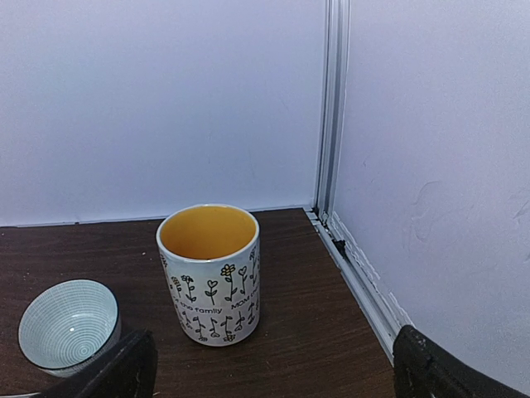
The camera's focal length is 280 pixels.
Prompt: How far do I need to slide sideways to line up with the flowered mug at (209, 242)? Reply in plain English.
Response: Measured left/right from the fingertips, the flowered mug at (209, 242) sits 62 mm to the left.

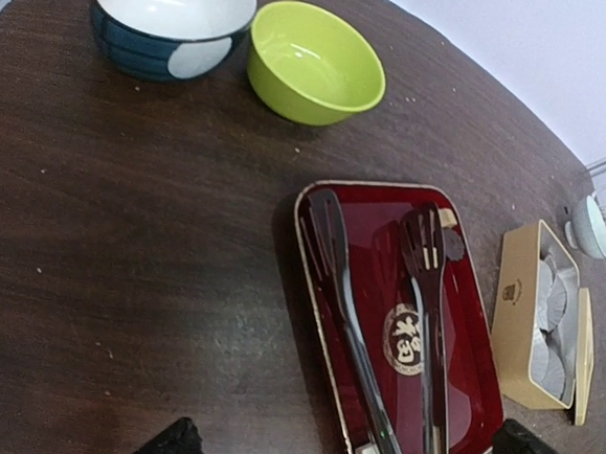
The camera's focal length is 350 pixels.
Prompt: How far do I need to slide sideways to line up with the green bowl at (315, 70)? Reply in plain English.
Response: Measured left/right from the fingertips, the green bowl at (315, 70) sits 28 mm to the left.

